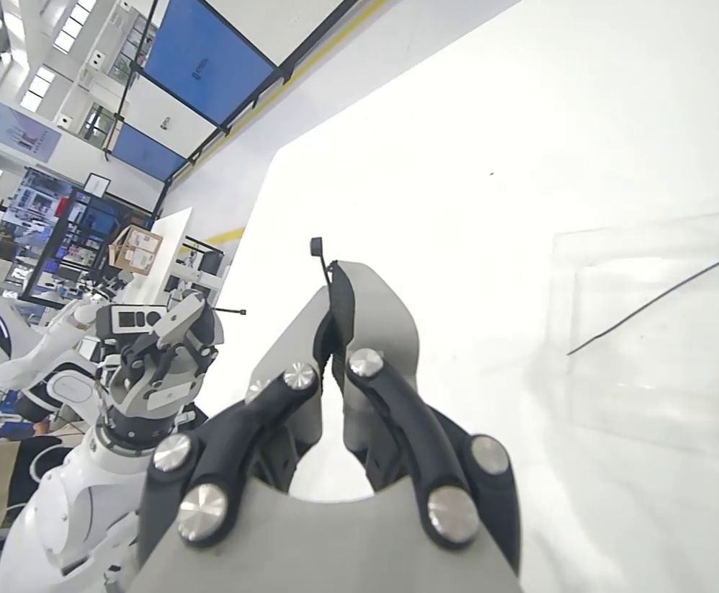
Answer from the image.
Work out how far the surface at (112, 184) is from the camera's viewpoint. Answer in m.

Roughly 4.207 m

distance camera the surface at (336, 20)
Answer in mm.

Roughly 2305 mm

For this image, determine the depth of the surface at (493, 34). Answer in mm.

Roughly 374 mm

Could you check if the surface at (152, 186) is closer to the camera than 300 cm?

No

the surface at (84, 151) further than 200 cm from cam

Yes

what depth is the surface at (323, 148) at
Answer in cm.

Roughly 57.5 cm

